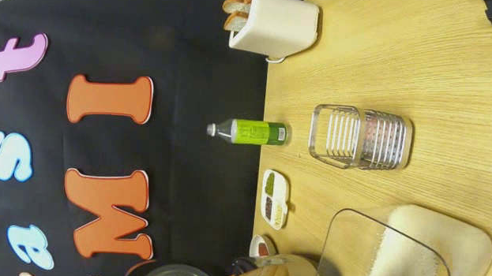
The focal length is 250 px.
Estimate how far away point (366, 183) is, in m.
0.364
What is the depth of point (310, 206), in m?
0.528
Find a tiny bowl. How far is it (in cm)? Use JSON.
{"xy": [261, 246], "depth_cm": 77.3}
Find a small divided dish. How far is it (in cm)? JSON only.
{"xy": [275, 199], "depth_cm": 67.5}
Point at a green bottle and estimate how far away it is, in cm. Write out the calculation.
Position in the image: (251, 132)
Opposite edges: (207, 128), (287, 136)
Size in pixels = √((287 − 207)² + (136 − 128)²) = 80 px
Physical size ≈ 19.4 cm
Distance = focal length × physical size ÷ size in pixels = 250 × 19.4 ÷ 80 = 60.6 cm
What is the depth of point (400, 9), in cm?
24.8
